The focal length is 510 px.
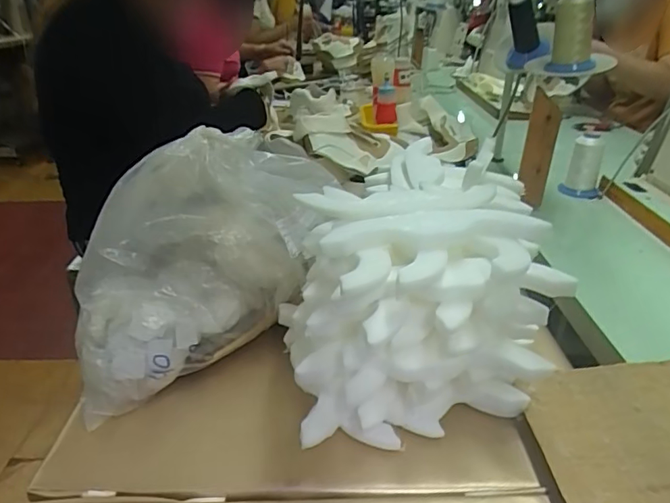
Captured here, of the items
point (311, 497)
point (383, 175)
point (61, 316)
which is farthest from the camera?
point (61, 316)

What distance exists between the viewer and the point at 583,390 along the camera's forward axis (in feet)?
1.627

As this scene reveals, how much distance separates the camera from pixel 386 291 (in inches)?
17.28

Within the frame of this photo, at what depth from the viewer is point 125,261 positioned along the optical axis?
1.699 feet

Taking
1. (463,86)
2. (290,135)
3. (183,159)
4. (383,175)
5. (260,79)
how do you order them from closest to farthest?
1. (183,159)
2. (383,175)
3. (290,135)
4. (260,79)
5. (463,86)

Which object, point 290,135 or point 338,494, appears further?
point 290,135

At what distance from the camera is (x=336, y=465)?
1.501 ft

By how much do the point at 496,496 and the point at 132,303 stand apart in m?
0.376

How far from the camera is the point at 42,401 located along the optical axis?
55.13 inches

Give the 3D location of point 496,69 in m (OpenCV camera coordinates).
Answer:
(0.523, -0.592, 1.676)

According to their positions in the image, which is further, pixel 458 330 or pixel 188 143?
pixel 188 143

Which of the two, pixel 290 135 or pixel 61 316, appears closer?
pixel 290 135

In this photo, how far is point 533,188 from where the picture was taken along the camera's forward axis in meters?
0.838

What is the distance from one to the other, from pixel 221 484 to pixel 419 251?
0.865ft

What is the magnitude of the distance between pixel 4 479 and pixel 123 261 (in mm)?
1087

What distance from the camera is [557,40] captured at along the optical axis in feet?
2.380

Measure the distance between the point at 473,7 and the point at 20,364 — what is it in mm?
1906

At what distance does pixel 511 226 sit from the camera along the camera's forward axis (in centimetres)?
47.8

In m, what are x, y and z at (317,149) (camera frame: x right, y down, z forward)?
(-0.027, -0.159, 0.802)

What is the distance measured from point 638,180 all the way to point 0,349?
1.862m

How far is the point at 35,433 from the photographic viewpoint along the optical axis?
4.315ft

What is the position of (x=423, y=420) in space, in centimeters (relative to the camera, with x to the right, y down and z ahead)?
(8.2, 15.5, 47.3)
